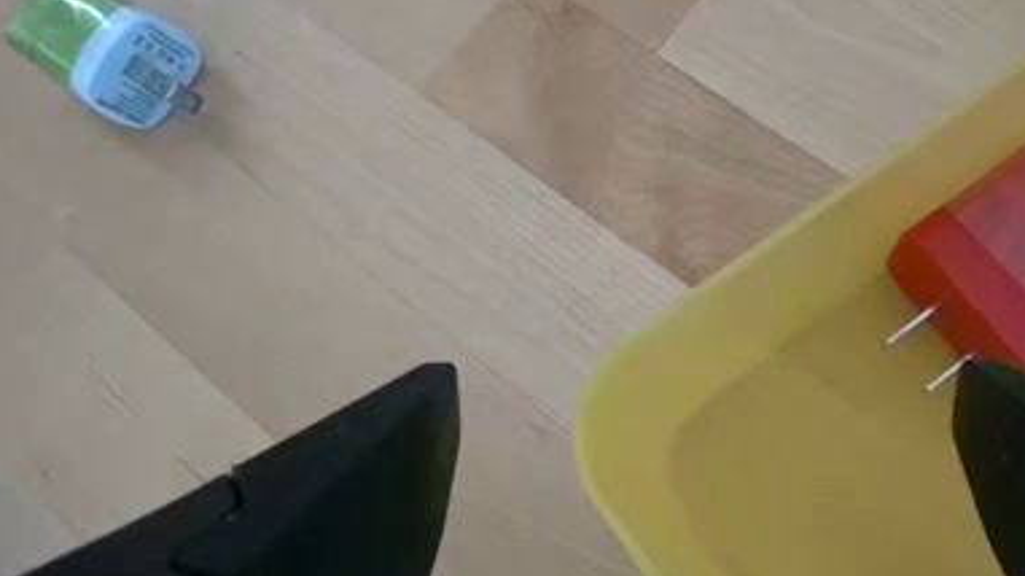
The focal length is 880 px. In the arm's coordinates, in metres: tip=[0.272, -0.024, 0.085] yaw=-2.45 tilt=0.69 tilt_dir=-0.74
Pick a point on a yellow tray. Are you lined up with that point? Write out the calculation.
Yellow tray: at (695, 442)
Going straight down, the gripper lands at: (735, 475)
Error right in the image ~ -0.009 m
Error up in the image ~ 0.008 m
Image right, in the arm's axes = (cos(yaw), sin(yaw)) = (cos(-2.45), sin(-2.45)) = (-0.770, -0.638)
Image up, in the arm's axes = (-sin(yaw), cos(yaw)) = (0.638, -0.770)
Move = error right * image right + error up * image up = -0.009 * (-0.770, -0.638) + 0.008 * (0.638, -0.770) = (0.012, 0.000) m
New position = tip + move = (0.272, -0.024) + (0.012, 0.000) = (0.284, -0.024) m
Length of the move = sqrt(0.012**2 + 0.000**2) = 0.012 m
Lined up (within 0.02 m)? 0.012 < 0.02, so yes
